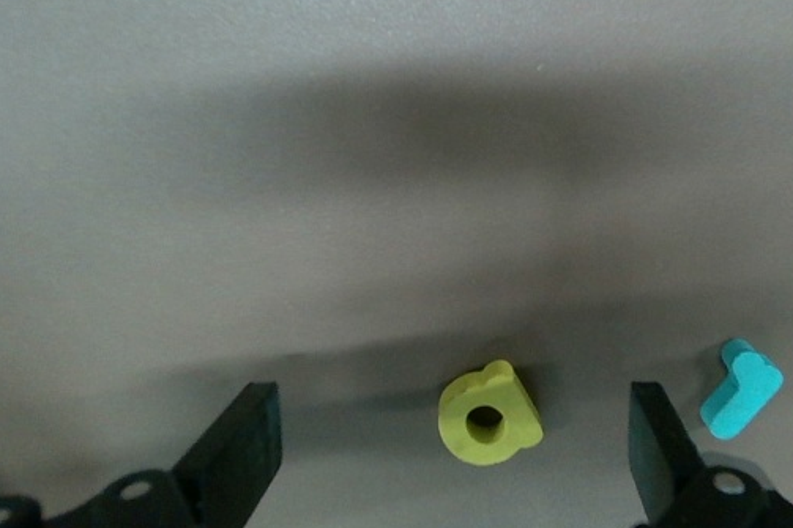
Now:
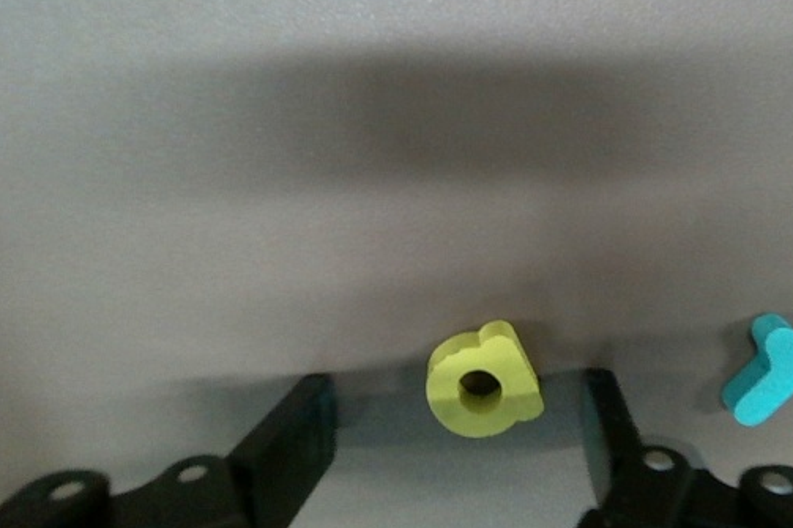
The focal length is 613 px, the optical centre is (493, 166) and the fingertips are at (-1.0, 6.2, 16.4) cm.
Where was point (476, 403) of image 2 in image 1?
[482, 434]
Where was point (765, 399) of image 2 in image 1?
[736, 415]
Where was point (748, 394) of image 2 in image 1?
[721, 411]
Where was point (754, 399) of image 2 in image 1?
[727, 415]
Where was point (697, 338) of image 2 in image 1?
[675, 361]
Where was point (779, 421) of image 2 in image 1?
[749, 434]
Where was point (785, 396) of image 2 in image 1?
[753, 412]
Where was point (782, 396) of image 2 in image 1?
[751, 412]
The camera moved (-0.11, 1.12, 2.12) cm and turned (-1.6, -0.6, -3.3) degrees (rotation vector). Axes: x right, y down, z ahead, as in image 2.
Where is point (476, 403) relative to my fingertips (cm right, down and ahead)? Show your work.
Match in image 1: (482, 434)
Lens distortion: small, but there's too little parallax to triangulate reliably
Depth ≈ 14.6 cm
Right of the camera = (x − centre x) × depth / focal length = (476 − 493) × 14.6 / 613 = -0.4 cm
Down from the camera = (y − centre y) × depth / focal length = (403 − 166) × 14.6 / 613 = 5.6 cm
Offset = (right, down, depth) − fingertips = (-0.4, 5.6, 14.6) − (-1.0, 6.2, 16.4) = (0.6, -0.6, -1.8) cm
Would the fingertips close on that exact spot? yes
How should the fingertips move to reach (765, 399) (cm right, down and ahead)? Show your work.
Match in image 1: (736, 415)
Lens distortion: small
Without the rotation = (736, 415) rotated by (1.6, 0.6, 3.3) degrees = (727, 410)
Shift in x = 727 − 765 = -38 px
Pixels from centre = 727 − 493 = 234 px
Depth = (focal length × move right − pixels from centre × move ahead) / shift = (613 × (-0.11) − 234 × 2.12) / (-38) = (-67.43 − 496.08) / (-38) = -563.51 / (-38) = 14.8 cm
Right of the camera = (x − centre x) × depth / focal length = (765 − 493) × 14.8 / 613 = 6.6 cm
Down from the camera = (y − centre y) × depth / focal length = (399 − 166) × 14.8 / 613 = 5.6 cm
Offset = (right, down, depth) − fingertips = (6.6, 5.6, 14.8) − (-1.0, 6.2, 16.4) = (7.6, -0.6, -1.6) cm
Would the fingertips close on that exact spot? no
